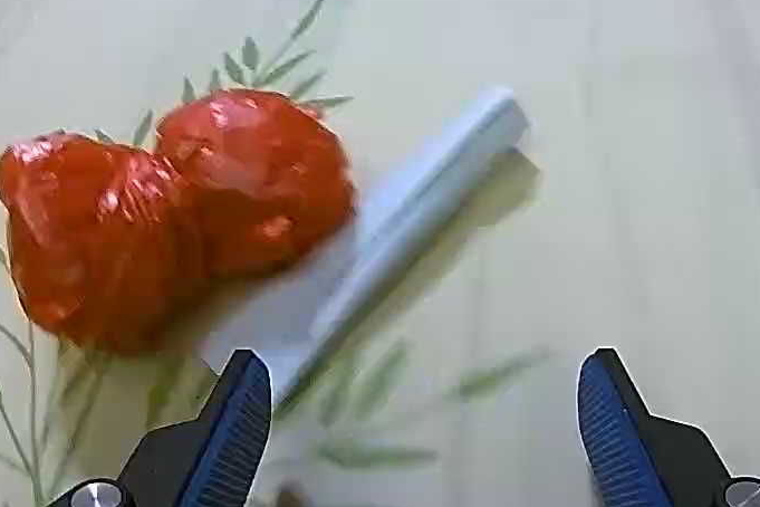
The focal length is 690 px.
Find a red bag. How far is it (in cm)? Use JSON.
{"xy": [266, 172], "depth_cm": 13.9}
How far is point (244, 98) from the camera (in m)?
0.150
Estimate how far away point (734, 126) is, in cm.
17.7
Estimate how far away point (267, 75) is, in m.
0.205
